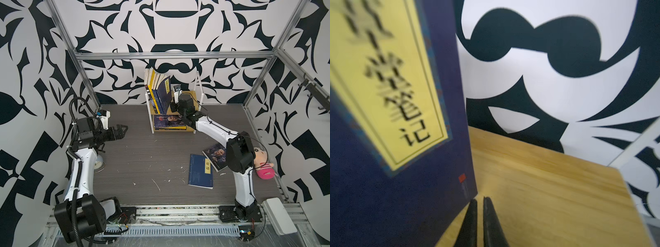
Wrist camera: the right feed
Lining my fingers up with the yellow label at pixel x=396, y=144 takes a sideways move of 0.04m left.
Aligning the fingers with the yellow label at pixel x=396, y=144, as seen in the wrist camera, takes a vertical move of 0.05m up.
